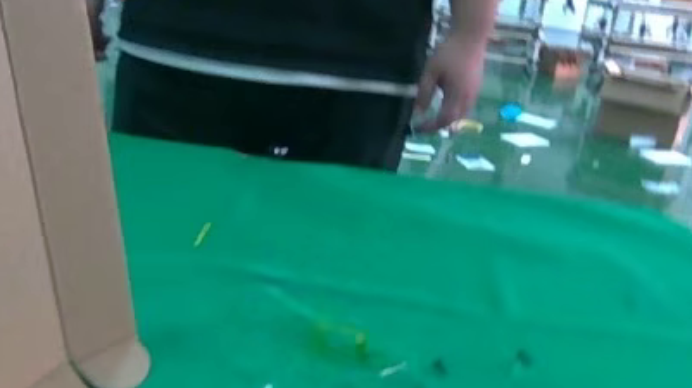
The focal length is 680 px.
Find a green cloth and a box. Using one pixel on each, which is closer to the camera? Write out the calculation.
Green cloth: pixel (575, 350), depth ~ 50.0 cm
Box: pixel (644, 104), depth ~ 393.4 cm
Compare the depths: 50.0 < 393.4
Closer: green cloth
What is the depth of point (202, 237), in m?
0.613
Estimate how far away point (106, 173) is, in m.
0.397
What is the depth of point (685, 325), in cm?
55.5
